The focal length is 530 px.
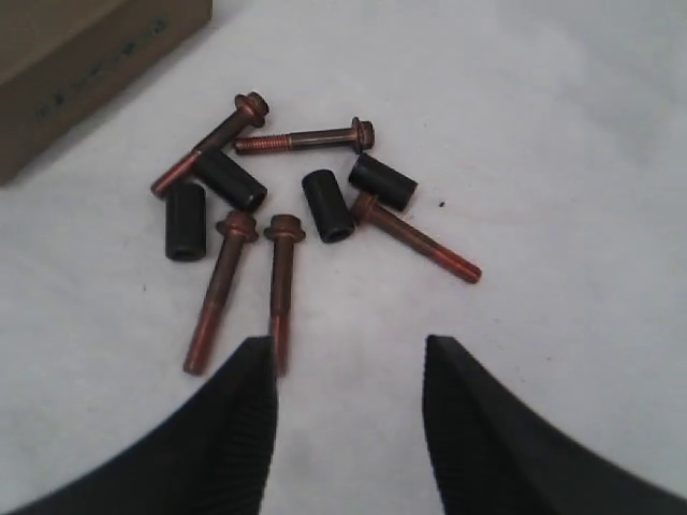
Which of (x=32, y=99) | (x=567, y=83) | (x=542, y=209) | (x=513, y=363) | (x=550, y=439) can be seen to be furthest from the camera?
(x=567, y=83)

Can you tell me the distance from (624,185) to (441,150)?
117 mm

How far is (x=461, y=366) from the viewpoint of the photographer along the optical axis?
0.325 feet

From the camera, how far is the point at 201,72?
305 millimetres

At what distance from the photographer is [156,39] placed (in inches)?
11.31

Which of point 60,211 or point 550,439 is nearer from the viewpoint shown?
point 550,439

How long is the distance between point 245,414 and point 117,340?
0.558 feet

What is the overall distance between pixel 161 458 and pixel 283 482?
0.560 feet

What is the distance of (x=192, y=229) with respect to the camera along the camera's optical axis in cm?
24.9

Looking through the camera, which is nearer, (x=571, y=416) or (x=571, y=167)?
(x=571, y=416)

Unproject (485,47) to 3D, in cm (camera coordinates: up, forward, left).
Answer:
(12.5, 35.7, -9.5)

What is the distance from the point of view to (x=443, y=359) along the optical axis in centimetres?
10.2

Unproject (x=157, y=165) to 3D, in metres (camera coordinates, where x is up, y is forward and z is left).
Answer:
(0.036, 0.276, 0.097)

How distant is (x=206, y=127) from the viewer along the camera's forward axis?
0.953 ft

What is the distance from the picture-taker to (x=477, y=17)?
0.368 metres

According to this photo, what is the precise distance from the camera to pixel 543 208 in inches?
12.22

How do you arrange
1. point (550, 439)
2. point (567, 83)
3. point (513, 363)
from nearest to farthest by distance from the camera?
1. point (550, 439)
2. point (513, 363)
3. point (567, 83)

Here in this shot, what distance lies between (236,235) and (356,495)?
128 millimetres

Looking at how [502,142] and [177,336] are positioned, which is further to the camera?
[502,142]

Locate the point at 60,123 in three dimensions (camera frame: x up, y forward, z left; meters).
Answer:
(0.054, 0.263, 0.139)

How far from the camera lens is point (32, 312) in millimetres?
235

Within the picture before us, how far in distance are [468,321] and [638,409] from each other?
0.094 meters

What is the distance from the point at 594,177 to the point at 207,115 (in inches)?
9.17
